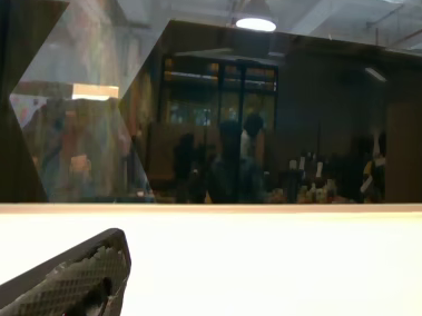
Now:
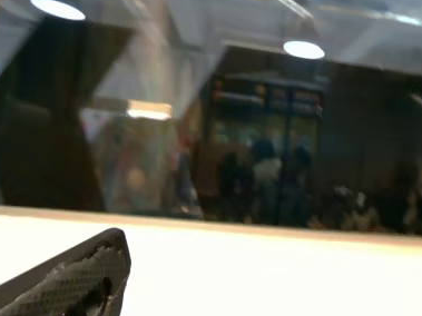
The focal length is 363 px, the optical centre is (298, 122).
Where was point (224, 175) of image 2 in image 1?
[179, 156]
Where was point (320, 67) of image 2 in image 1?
[273, 42]
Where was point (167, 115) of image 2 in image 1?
[112, 96]
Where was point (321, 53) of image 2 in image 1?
[272, 27]
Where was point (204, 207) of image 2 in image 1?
[157, 190]
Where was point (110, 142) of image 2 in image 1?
[50, 129]
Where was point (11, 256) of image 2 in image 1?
out of view
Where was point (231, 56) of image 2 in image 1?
[179, 32]
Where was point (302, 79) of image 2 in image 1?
[255, 55]
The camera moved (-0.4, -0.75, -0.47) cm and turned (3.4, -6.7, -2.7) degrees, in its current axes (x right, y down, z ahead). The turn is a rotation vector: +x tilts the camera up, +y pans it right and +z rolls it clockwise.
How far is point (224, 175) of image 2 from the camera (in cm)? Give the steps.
In image 1: (179, 156)
Lens distortion: small
Without the rotation = (179, 156) rotated by (-3.4, 6.7, 2.7) degrees = (222, 172)
Shift in y = 172 - 175 = -3 px, too small to triangulate
Depth: about 85.3 cm
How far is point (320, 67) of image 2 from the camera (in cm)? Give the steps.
In image 1: (273, 42)
Lens distortion: small
Without the rotation = (273, 42) rotated by (-3.4, 6.7, 2.7) degrees = (319, 64)
Shift in y = 64 - 67 = -3 px, too small to triangulate
Depth: about 93.3 cm
